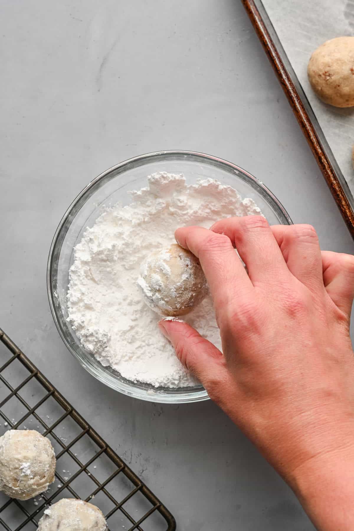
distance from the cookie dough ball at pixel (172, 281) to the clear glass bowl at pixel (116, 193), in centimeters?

Roughly 7.7 centimeters in a straight line.

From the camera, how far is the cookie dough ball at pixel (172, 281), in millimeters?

Looks like 320 millimeters.

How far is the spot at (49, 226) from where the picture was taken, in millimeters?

Looks like 370 millimeters.

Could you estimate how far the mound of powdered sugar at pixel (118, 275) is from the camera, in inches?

Around 13.8 inches.

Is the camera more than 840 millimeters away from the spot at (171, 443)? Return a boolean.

false

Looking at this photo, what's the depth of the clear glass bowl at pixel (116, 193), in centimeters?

Looks like 36.2 centimeters.

